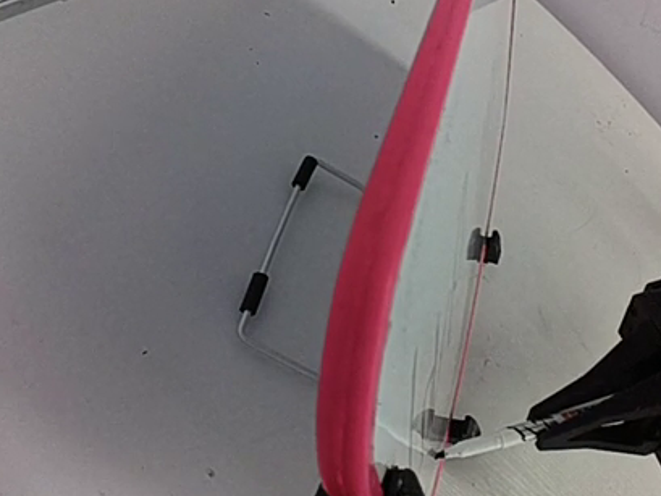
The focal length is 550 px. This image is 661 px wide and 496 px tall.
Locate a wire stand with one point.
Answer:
(254, 294)

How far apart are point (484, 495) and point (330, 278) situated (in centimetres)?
18.5

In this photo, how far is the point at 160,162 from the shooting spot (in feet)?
1.22

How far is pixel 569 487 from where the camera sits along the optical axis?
0.37 meters

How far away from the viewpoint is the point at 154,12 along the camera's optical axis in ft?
1.43

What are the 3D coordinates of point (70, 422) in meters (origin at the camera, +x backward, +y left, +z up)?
(-0.273, 0.144, -0.097)

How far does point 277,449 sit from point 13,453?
15.2 centimetres

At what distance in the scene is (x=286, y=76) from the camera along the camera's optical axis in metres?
0.46

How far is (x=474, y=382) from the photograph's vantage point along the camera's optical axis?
0.38 metres

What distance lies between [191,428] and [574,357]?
0.31m

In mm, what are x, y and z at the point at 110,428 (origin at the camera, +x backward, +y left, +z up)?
(-280, 123, -101)

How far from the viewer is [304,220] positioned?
394mm

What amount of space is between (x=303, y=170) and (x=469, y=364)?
0.19 m

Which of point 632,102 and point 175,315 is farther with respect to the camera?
point 632,102

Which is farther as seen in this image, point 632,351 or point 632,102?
point 632,102

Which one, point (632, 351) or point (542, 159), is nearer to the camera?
point (632, 351)

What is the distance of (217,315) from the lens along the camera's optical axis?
0.34 metres

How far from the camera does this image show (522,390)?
15.55 inches
